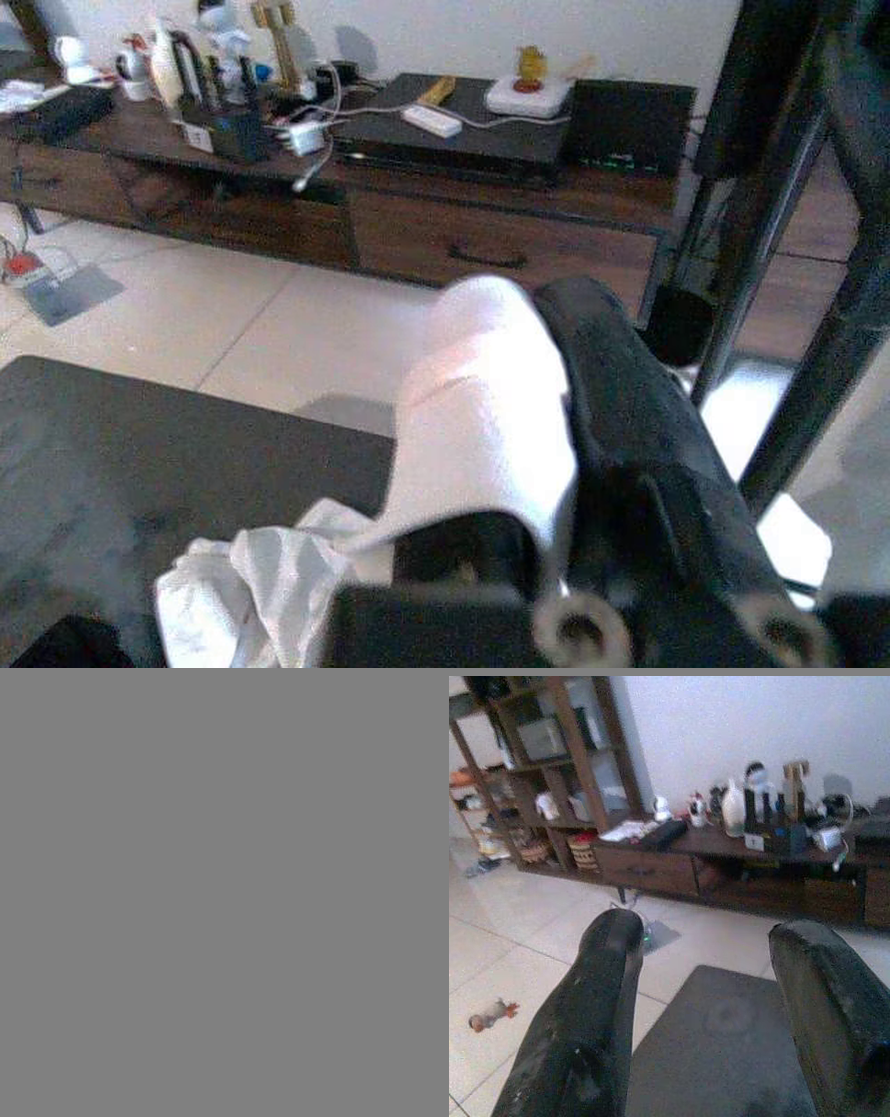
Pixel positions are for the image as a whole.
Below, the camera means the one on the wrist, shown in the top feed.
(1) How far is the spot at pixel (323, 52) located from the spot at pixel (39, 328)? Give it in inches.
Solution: About 33.5in.
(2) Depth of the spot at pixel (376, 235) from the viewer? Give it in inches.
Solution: About 39.9in.
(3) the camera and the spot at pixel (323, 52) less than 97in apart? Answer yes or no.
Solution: Yes.
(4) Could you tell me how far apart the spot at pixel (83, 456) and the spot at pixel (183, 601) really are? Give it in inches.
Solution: About 10.2in.
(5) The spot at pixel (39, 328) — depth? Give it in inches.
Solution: About 46.5in.
